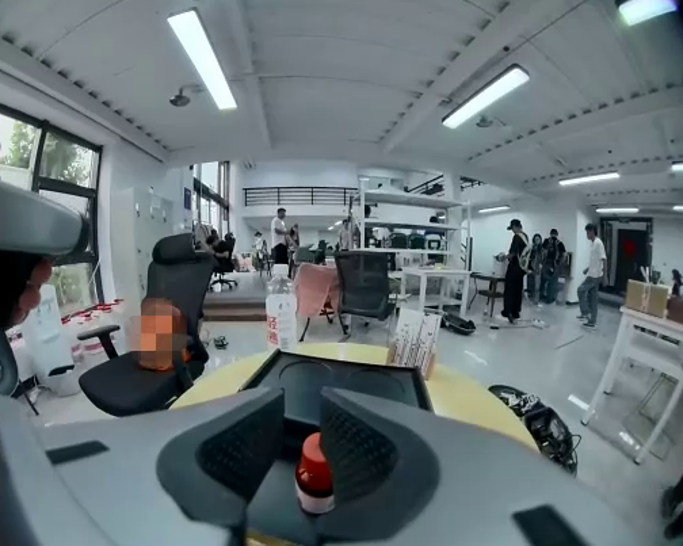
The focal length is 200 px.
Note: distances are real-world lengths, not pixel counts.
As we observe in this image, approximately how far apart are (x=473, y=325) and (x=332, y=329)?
1759 mm

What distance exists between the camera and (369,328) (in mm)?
2483

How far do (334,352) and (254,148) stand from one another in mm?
3550

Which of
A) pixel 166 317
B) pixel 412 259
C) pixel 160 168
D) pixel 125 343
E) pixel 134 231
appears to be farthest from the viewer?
pixel 412 259

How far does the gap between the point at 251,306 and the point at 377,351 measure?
2.761 metres

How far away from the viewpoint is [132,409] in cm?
40.7

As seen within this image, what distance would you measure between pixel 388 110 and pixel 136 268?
371.1 cm

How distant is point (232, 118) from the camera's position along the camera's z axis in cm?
219.9

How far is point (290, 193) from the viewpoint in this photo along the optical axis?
4.533 m

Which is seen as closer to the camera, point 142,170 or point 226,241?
point 142,170

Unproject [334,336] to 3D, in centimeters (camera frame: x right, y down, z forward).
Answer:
(-7.4, 72.5, 226.8)

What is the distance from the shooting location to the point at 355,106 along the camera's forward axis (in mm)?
2298

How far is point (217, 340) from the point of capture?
5.991ft

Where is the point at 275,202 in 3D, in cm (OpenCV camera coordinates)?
(-149.5, -168.0, 453.4)

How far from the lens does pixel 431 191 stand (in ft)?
20.382

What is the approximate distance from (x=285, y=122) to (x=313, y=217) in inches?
94.49

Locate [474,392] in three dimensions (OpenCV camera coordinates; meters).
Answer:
(0.270, 0.224, 0.339)

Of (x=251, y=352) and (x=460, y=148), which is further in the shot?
(x=460, y=148)

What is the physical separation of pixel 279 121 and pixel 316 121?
0.515 m

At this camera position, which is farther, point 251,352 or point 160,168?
point 160,168

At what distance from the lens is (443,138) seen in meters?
2.937

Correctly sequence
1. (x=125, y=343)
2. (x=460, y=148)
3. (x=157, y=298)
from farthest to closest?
(x=460, y=148) → (x=125, y=343) → (x=157, y=298)

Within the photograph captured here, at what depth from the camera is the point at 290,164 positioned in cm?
447.8
